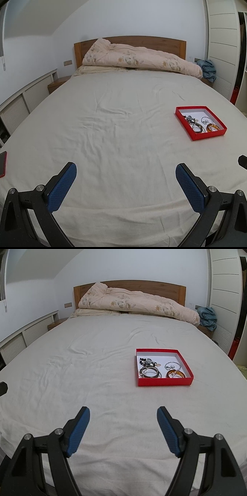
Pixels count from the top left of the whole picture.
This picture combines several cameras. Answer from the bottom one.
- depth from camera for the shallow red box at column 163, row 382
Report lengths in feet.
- 1.2 feet
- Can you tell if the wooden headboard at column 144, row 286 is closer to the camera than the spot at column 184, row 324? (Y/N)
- N
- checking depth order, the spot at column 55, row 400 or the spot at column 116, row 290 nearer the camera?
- The spot at column 55, row 400
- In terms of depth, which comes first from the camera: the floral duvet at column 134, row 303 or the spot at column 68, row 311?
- The floral duvet at column 134, row 303
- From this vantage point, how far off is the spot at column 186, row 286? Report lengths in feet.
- 4.3 feet
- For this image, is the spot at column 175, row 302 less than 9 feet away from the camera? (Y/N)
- Y
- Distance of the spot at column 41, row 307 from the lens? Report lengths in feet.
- 4.4 feet
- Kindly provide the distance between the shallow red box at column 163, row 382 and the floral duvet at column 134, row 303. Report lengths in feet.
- 4.1 feet
